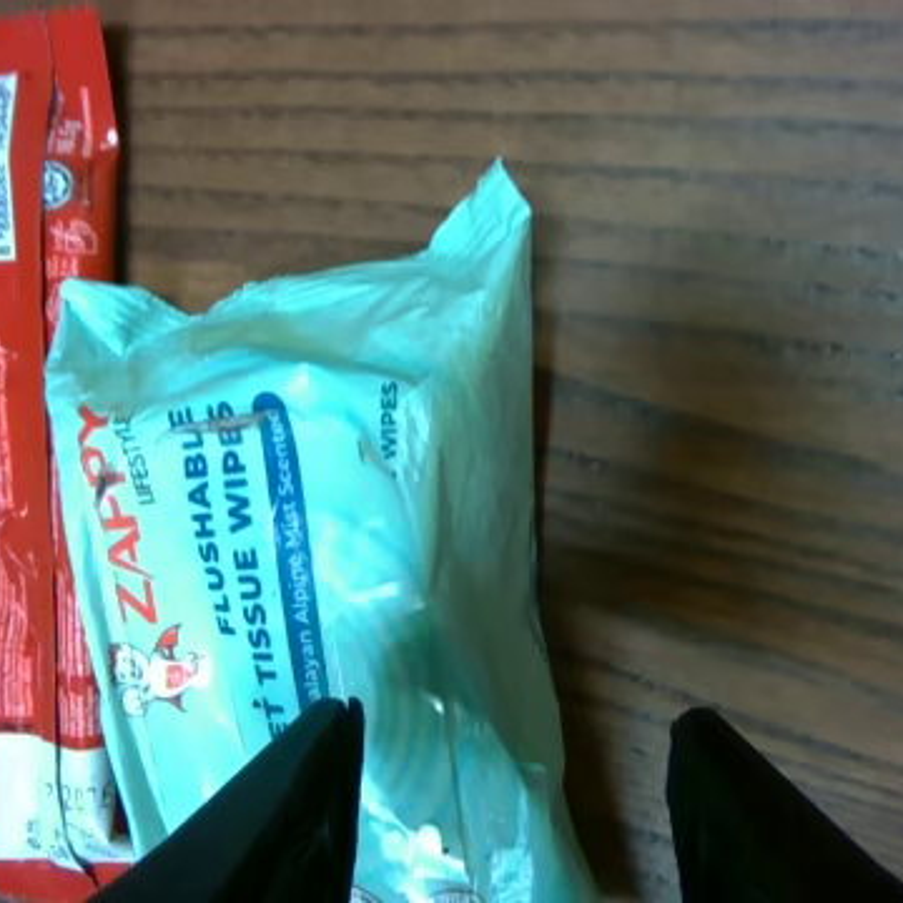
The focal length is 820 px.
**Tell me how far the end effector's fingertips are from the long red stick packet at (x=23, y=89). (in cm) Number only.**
13.4

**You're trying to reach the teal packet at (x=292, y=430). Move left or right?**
left

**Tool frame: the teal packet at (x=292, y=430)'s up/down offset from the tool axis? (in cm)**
2.9 up

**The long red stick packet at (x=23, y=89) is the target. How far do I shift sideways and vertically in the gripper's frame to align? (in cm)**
8.5 left and 7.0 up

